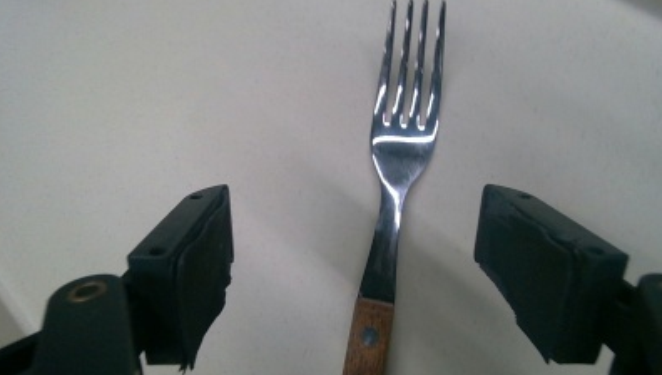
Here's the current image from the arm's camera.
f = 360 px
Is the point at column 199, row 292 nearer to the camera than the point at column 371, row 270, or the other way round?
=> the point at column 199, row 292
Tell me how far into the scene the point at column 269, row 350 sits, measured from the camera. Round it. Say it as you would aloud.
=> fourteen centimetres
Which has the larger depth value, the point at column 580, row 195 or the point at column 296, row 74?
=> the point at column 296, row 74
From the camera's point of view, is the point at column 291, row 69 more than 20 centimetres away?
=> no
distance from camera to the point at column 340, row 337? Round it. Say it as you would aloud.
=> fourteen centimetres
